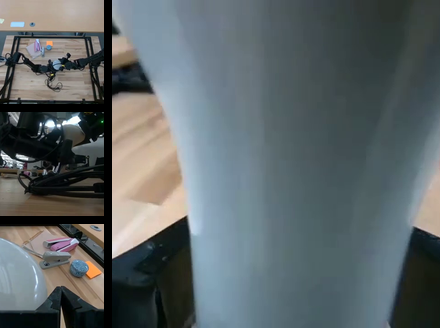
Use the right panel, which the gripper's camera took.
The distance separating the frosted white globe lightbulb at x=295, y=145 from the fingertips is 6.0 centimetres.
